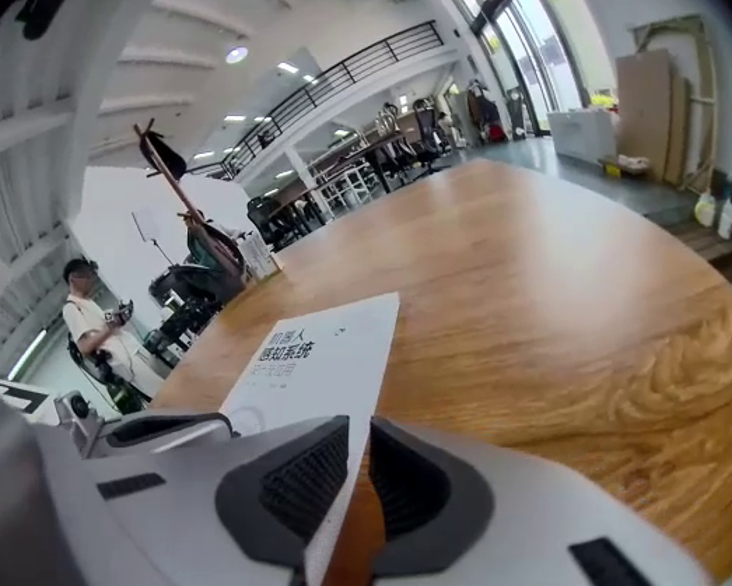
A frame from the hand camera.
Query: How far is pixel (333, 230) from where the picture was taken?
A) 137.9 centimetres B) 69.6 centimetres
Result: B
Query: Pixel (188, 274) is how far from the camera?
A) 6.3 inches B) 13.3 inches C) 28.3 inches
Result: C
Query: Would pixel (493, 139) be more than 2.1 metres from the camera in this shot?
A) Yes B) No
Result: A
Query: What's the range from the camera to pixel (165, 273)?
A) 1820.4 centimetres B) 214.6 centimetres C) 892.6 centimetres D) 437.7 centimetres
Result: B
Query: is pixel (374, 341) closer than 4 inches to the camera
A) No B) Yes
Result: A
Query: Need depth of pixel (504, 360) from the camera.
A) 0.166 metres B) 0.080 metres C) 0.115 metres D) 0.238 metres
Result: C
